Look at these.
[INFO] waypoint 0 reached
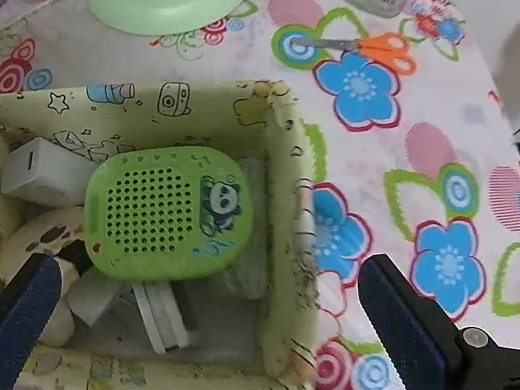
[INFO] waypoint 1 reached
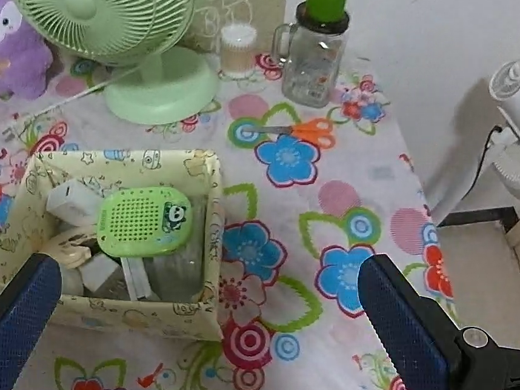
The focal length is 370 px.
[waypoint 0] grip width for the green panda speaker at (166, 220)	9 centimetres
